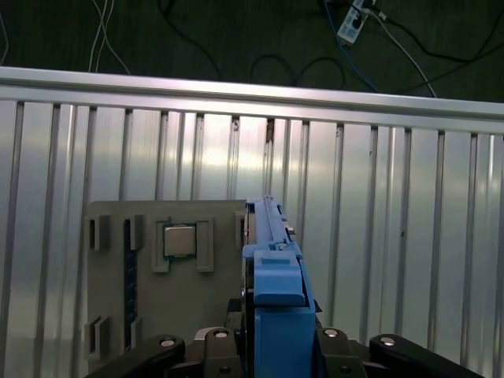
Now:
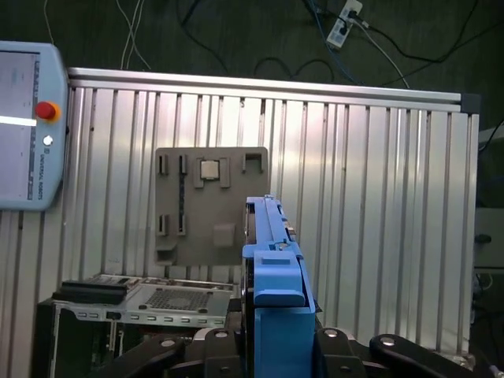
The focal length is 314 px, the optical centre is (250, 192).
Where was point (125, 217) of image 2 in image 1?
[37, 319]
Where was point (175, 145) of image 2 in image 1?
[122, 193]
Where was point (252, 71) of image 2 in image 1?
[248, 70]
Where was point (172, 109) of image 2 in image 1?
[118, 134]
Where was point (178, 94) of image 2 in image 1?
[127, 109]
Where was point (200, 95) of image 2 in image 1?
[164, 111]
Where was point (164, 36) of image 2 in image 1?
[142, 28]
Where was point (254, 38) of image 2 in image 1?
[251, 32]
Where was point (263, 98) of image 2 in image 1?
[270, 117]
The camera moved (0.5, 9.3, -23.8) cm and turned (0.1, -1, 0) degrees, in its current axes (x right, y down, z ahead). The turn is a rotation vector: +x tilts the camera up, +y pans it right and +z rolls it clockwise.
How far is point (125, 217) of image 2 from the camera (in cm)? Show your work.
In image 1: (37, 319)
Lens distortion: small
With the camera's turn undone = (37, 319) rotated by (-0.1, 1, 0) degrees = (45, 318)
Shift in y = 318 - 217 = 101 px
Pixels from centre = 318 - 192 = 126 px
Depth = (focal length × move down - pixels from centre × move ahead) / shift = (314 × 9.3 - 126 × (-23.8)) / 101 = (2920.2 - (-2998.8)) / 101 = 5919 / 101 = 58.6 cm
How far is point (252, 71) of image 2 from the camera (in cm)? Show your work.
In image 1: (248, 70)
Lens distortion: small
With the camera's turn undone = (248, 70) rotated by (-0.1, 1, 0) degrees = (253, 71)
Shift in x = 253 - 252 = 1 px, too small to triangulate
Estimated depth ≈ 144.2 cm
